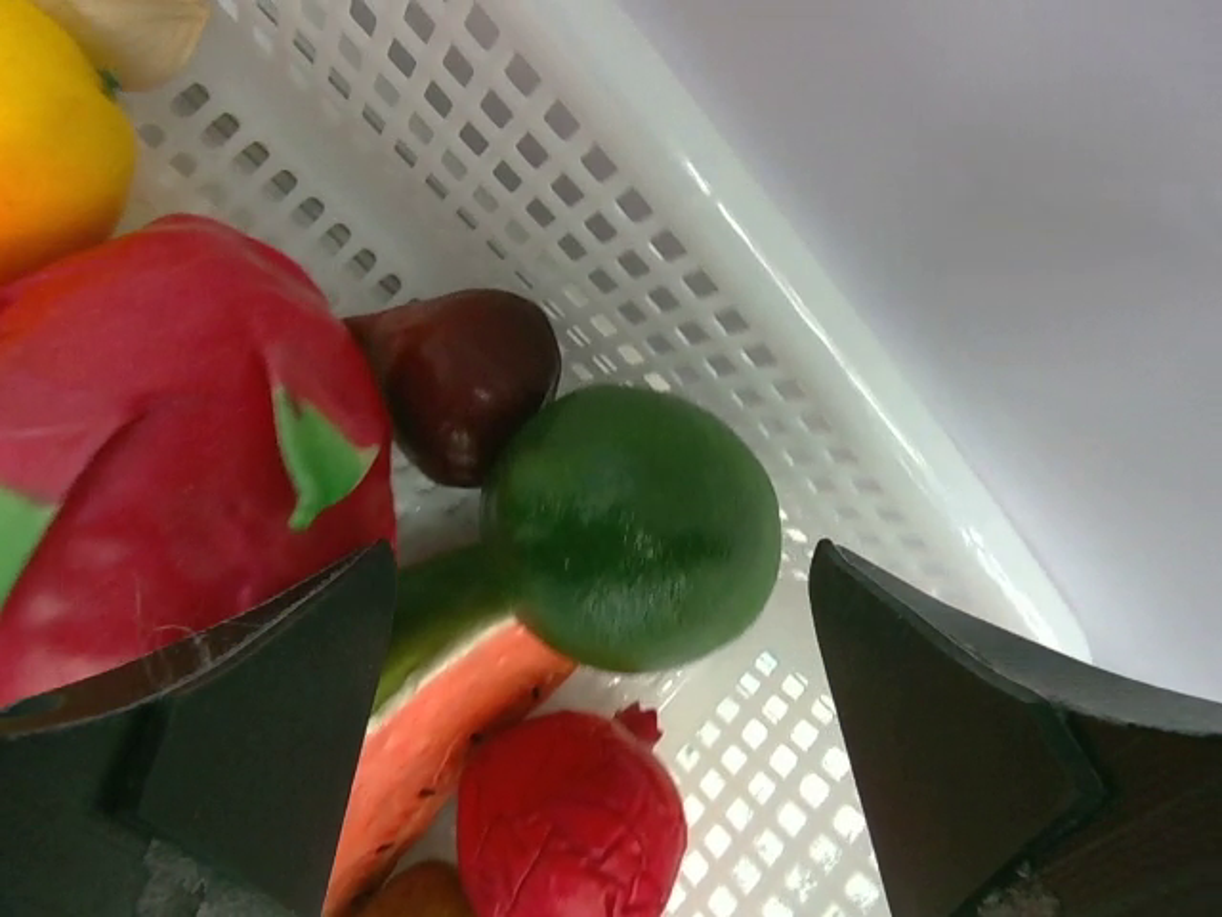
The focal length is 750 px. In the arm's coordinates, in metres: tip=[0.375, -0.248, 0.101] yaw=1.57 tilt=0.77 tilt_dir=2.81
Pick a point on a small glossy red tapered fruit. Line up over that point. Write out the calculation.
Small glossy red tapered fruit: pixel (464, 362)
Going straight down, the gripper lands at: (598, 564)
Gap right in the picture ~ -0.020 m
Gap up in the picture ~ 0.040 m
Picture right, in the arm's axes = (cos(yaw), sin(yaw)) = (cos(1.57), sin(1.57)) = (0.001, 1.000)
Picture up, in the arm's axes = (-sin(yaw), cos(yaw)) = (-1.000, 0.001)
Move = gap right * picture right + gap up * picture up = -0.020 * (0.001, 1.000) + 0.040 * (-1.000, 0.001) = (-0.040, -0.020) m
Goal = tip + move = (0.375, -0.248) + (-0.040, -0.020) = (0.335, -0.268) m
Length of the move = sqrt((-0.040)**2 + (-0.020)**2) = 0.045 m
Lined up before moving (within 0.02 m)? 0.045 >= 0.02, so no
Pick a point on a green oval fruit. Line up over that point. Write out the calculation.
Green oval fruit: pixel (634, 514)
Going straight down, the gripper lands at: (598, 564)
Gap right in the picture ~ 0.008 m
Gap up in the picture ~ 0.010 m
Picture right, in the arm's axes = (cos(yaw), sin(yaw)) = (cos(1.57), sin(1.57)) = (0.001, 1.000)
Picture up, in the arm's axes = (-sin(yaw), cos(yaw)) = (-1.000, 0.001)
Move = gap right * picture right + gap up * picture up = 0.008 * (0.001, 1.000) + 0.010 * (-1.000, 0.001) = (-0.010, 0.008) m
Goal = tip + move = (0.375, -0.248) + (-0.010, 0.008) = (0.365, -0.240) m
Length of the move = sqrt((-0.010)**2 + 0.008**2) = 0.013 m
Lined up before moving (within 0.02 m)? 0.013 < 0.02, so yes
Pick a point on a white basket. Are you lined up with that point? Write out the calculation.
White basket: pixel (422, 148)
Going straight down, the gripper lands at: (598, 564)
Gap right in the picture ~ -0.027 m
Gap up in the picture ~ 0.089 m
Picture right, in the arm's axes = (cos(yaw), sin(yaw)) = (cos(1.57), sin(1.57)) = (0.001, 1.000)
Picture up, in the arm's axes = (-sin(yaw), cos(yaw)) = (-1.000, 0.001)
Move = gap right * picture right + gap up * picture up = -0.027 * (0.001, 1.000) + 0.089 * (-1.000, 0.001) = (-0.089, -0.027) m
Goal = tip + move = (0.375, -0.248) + (-0.089, -0.027) = (0.286, -0.275) m
Length of the move = sqrt((-0.089)**2 + (-0.027)**2) = 0.093 m
Lined up (within 0.02 m)? 0.093 >= 0.02, so no
